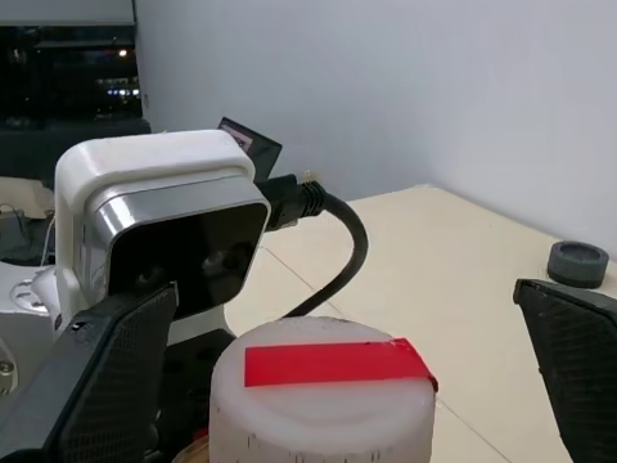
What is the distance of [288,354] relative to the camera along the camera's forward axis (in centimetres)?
9.9

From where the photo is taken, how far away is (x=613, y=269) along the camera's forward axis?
646 mm

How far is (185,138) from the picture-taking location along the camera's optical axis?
5.23 inches

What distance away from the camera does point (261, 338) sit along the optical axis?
107 mm

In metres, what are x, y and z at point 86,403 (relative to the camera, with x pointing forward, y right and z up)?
(0.061, -0.028, -0.021)

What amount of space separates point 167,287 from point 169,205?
3.0 centimetres

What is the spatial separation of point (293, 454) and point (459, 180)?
846 mm

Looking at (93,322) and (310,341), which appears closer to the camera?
(93,322)

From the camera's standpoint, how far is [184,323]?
151 mm

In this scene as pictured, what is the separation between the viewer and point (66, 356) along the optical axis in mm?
67

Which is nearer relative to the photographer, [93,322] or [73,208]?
[93,322]

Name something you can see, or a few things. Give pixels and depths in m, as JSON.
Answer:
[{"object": "white cap", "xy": [323, 435], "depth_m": 0.080}]

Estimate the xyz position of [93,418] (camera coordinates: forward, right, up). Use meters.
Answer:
(0.063, -0.027, -0.024)

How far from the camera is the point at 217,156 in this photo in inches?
5.12

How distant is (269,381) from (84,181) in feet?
0.202

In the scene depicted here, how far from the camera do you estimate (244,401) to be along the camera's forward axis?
0.087m

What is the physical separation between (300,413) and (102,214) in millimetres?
62
